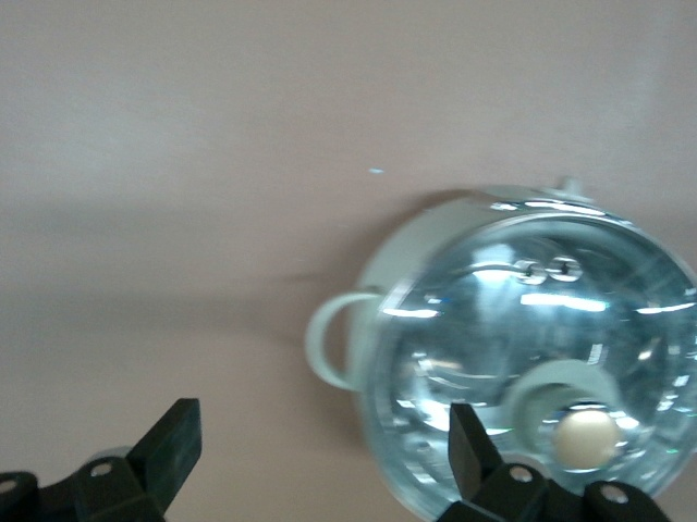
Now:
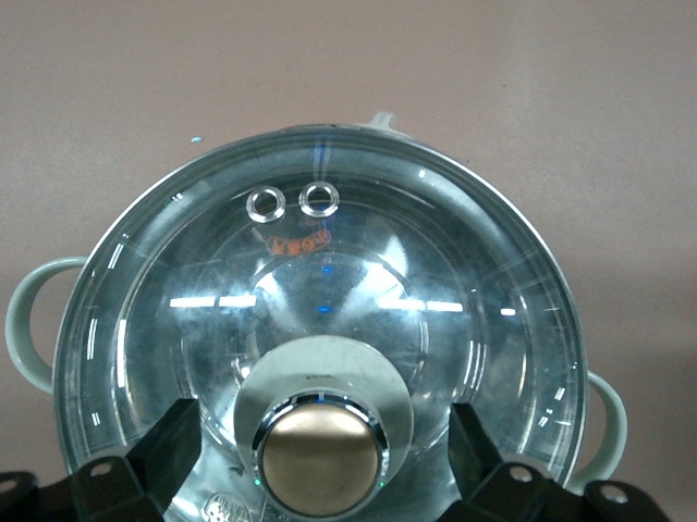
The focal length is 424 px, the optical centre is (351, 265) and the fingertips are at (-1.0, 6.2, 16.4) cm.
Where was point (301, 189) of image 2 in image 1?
[551, 261]
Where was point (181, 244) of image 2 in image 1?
[463, 294]
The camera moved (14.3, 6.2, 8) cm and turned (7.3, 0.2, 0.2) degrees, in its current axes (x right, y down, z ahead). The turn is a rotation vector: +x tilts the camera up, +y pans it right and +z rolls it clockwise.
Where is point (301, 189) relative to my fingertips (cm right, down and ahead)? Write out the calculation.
In image 1: (551, 261)
Lens distortion: small
Without the rotation = (551, 261) rotated by (-7.3, -0.2, -0.2) degrees = (551, 315)
Disparity in x = 551 - 301 = 250 px
Pixels from centre = 551 - 351 = 200 px
Depth = (focal length * move right - pixels from centre * move ahead) / disparity = (424 * 14.3 - 200 * 8) / 250 = (6063.2 - 1600) / 250 = 4463.2 / 250 = 17.9 cm
Right of the camera = (x - centre x) * depth / focal length = (301 - 351) * 17.9 / 424 = -2.1 cm
Down from the camera = (y - centre y) * depth / focal length = (189 - 265) * 17.9 / 424 = -3.2 cm
From the fingertips = (right, down, depth) - fingertips = (-2.1, -3.2, 17.9) - (-1.0, 6.2, 16.4) = (-1.1, -9.4, 1.5) cm
Between the fingers? no
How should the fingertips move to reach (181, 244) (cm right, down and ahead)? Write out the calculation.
In image 1: (463, 294)
Lens distortion: small
Without the rotation = (463, 294) rotated by (-7.3, -0.2, -0.2) degrees = (464, 349)
Disparity in x = 464 - 181 = 283 px
Pixels from centre = 464 - 351 = 113 px
Depth = (focal length * move right - pixels from centre * move ahead) / disparity = (424 * 14.3 - 113 * 8) / 283 = (6063.2 - 904) / 283 = 5159.2 / 283 = 18.2 cm
Right of the camera = (x - centre x) * depth / focal length = (181 - 351) * 18.2 / 424 = -7.3 cm
Down from the camera = (y - centre y) * depth / focal length = (244 - 265) * 18.2 / 424 = -0.9 cm
From the fingertips = (right, down, depth) - fingertips = (-7.3, -0.9, 18.2) - (-1.0, 6.2, 16.4) = (-6.3, -7.1, 1.8) cm
Between the fingers? no
